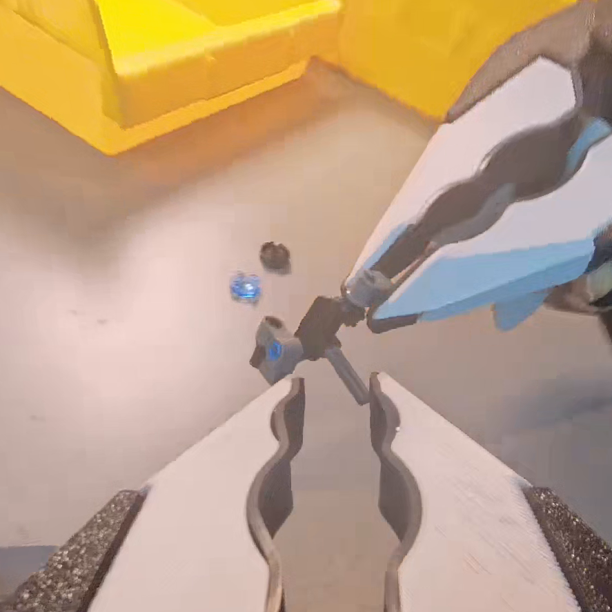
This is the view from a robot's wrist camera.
The surface at (475, 22) or the surface at (68, 210), farther from camera?

the surface at (475, 22)

What's the depth to the surface at (583, 281)? No need to be exact.

~17 cm

Estimate how far from the lens the surface at (349, 183) is. No need to be exact.

~38 cm

The surface at (170, 53) vs the surface at (234, 381): is the first one farther from the camera?

yes

Straight-line distance, the surface at (349, 183) to the surface at (68, 210)? No need to be exact.

~16 cm

Let me know the depth of the surface at (81, 490). No need to be exact.

~19 cm

